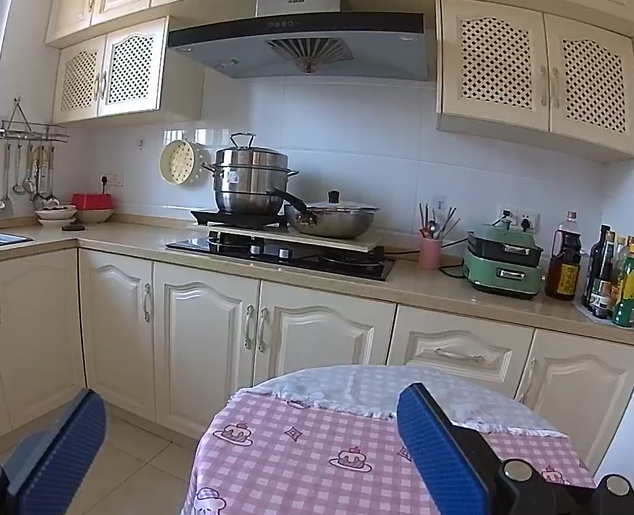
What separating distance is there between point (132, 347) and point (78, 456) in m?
1.49

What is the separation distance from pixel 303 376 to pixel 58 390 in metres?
1.28

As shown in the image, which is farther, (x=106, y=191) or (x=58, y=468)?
(x=106, y=191)

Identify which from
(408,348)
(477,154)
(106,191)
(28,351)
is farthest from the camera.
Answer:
(106,191)

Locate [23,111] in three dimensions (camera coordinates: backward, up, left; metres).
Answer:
(-1.509, 0.774, 1.426)

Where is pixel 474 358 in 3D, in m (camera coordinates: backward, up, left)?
(-1.036, -0.271, -0.448)

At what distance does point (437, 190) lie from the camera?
1549 millimetres

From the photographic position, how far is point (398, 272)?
1.30 m

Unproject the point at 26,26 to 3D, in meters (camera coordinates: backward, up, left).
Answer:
(-1.387, 1.233, 1.405)

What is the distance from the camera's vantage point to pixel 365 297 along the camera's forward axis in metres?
1.11

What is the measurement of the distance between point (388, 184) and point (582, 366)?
1012mm

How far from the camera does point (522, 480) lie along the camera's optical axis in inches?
2.74

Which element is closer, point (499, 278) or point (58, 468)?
point (58, 468)

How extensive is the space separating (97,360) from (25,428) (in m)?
0.44

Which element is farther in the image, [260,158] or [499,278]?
[260,158]

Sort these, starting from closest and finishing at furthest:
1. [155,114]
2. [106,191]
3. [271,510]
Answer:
[271,510] < [155,114] < [106,191]

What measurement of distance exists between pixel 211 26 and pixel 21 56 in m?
1.14

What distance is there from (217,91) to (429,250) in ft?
3.98

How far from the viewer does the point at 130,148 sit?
195.5 centimetres

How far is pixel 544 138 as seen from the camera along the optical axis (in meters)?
1.22

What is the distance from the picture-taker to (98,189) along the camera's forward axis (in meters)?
2.05

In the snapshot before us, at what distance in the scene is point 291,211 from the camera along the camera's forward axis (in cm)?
134.1

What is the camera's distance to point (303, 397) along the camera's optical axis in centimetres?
62.0
